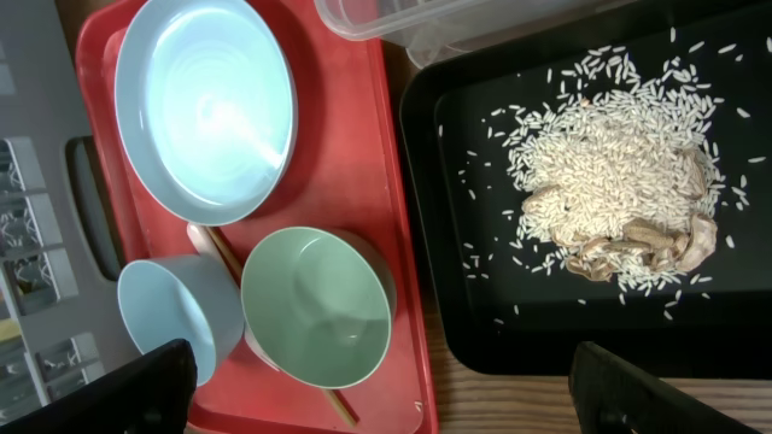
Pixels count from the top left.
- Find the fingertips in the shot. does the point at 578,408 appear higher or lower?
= lower
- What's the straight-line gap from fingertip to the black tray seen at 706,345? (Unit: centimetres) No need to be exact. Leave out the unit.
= 22
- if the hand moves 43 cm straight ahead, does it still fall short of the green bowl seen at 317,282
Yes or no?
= no
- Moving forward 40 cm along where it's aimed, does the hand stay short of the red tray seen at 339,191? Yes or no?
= no
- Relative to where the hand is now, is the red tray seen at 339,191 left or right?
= left
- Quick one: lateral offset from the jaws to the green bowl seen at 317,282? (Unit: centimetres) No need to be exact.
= 5 left
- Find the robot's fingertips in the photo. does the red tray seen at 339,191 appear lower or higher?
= higher
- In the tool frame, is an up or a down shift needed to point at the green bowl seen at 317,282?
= down
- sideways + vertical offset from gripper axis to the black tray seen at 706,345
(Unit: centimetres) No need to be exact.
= 18 right / 8 down
